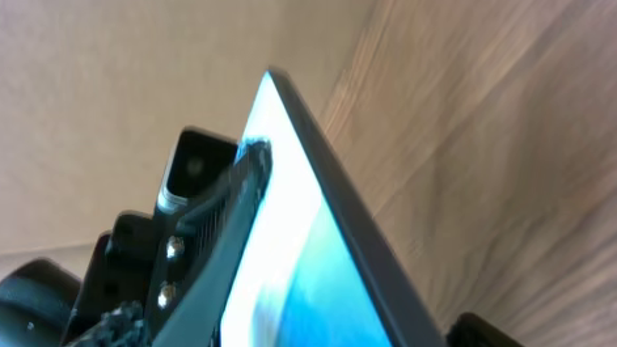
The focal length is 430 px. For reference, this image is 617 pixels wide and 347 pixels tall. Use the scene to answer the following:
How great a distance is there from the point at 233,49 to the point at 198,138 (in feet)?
0.75

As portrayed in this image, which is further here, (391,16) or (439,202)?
(391,16)

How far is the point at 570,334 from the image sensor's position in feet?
0.86

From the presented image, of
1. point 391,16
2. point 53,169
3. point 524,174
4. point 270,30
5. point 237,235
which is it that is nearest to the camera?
point 237,235

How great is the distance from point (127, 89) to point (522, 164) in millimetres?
374

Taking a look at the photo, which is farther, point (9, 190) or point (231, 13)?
point (9, 190)

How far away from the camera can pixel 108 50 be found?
389 millimetres

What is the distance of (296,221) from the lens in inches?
4.16

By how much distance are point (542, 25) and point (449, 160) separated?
122mm

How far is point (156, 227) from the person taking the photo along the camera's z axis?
177mm

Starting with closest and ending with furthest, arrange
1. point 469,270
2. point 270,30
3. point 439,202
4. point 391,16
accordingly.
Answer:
point 469,270 < point 439,202 < point 391,16 < point 270,30

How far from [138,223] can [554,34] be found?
24.9 cm

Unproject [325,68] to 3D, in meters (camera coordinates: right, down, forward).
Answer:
(0.020, -0.121, 0.491)

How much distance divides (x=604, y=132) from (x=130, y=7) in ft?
1.17

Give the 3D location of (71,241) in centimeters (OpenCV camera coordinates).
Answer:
(-38.9, 11.2, 69.1)

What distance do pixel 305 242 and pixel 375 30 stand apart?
1.189 ft

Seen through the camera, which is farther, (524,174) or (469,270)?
(469,270)

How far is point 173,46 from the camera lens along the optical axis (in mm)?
406

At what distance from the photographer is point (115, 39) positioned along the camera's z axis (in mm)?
382

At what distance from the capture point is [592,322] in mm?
249

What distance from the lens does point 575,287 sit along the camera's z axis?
0.841 feet

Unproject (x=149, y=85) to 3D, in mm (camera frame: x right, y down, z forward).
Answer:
(-165, -91, 442)

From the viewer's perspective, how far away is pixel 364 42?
43.9cm
